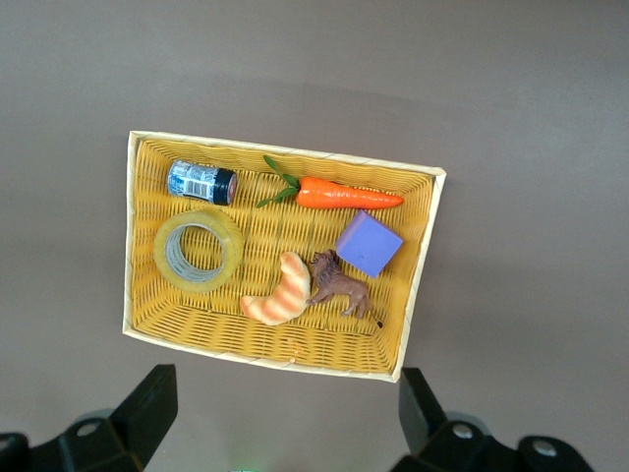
The yellow basket measures thirty-eight centimetres across.
For the tape at 175,267, the width is twelve centimetres.
The distance from the yellow basket at 321,341 to the tape at 175,267 is twenty-three centimetres.
